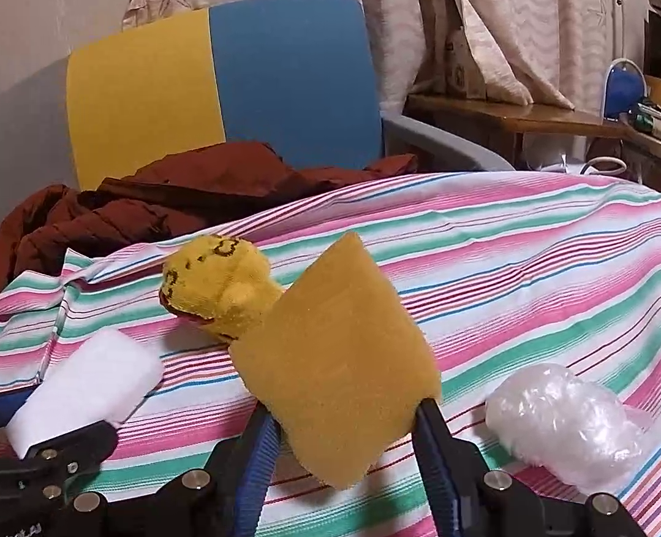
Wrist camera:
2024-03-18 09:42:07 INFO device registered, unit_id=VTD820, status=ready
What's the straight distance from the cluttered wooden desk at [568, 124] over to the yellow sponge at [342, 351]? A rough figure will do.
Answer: 926 millimetres
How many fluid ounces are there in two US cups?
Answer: There are 16 US fluid ounces in two US cups.
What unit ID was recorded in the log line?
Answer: The unit ID recorded was VTD820.
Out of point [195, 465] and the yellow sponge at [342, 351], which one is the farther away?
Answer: Point [195, 465]
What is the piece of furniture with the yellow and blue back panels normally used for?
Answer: Sitting on
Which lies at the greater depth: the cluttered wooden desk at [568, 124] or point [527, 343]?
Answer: The cluttered wooden desk at [568, 124]
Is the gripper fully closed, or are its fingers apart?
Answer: Open, with fingers apart
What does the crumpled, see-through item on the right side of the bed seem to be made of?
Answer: Clear plastic
